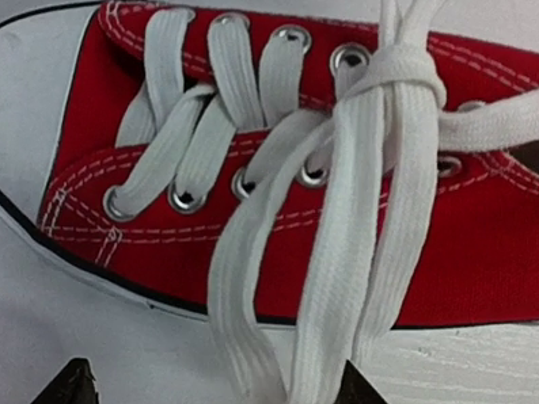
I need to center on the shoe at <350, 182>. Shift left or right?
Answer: Right, that's it.
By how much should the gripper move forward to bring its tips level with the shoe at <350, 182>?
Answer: I'd say 0.6 centimetres.
